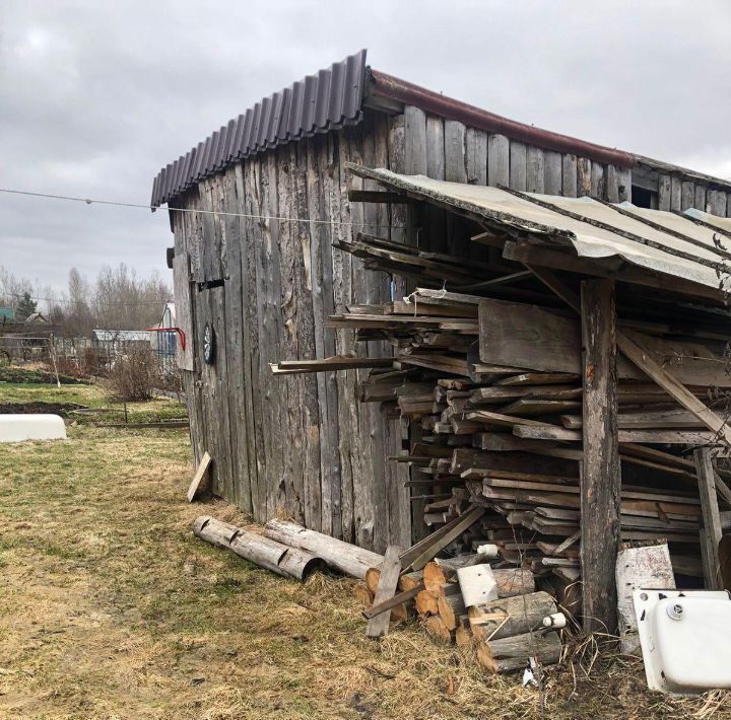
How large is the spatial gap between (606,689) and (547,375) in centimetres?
167

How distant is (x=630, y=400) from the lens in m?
4.24

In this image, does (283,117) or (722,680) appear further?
(283,117)

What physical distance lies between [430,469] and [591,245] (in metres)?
2.10

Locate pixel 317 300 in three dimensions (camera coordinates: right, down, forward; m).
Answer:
(-0.43, -0.53, 6.10)

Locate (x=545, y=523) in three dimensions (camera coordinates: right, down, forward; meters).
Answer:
(1.06, 0.96, 3.97)

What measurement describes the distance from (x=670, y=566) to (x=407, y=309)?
6.92 feet

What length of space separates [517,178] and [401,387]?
7.06 ft

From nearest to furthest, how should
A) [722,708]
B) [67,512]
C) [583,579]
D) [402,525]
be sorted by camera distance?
1. [722,708]
2. [583,579]
3. [402,525]
4. [67,512]

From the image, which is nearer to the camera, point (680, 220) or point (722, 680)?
point (722, 680)

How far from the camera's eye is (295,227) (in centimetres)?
636

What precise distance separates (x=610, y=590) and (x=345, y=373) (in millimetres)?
2787

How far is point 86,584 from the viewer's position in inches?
222

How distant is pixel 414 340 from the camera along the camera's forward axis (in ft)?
13.7

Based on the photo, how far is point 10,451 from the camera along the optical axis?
1158 centimetres

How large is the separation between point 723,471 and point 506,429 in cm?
152

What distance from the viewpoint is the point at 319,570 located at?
5.69m

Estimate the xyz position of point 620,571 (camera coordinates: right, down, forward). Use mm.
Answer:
(1480, 1227, 3928)

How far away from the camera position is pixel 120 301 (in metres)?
69.7

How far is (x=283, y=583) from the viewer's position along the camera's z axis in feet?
18.5

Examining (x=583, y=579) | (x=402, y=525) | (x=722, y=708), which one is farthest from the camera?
(x=402, y=525)

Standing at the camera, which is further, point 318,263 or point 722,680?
point 318,263

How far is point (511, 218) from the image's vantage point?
3.26 meters
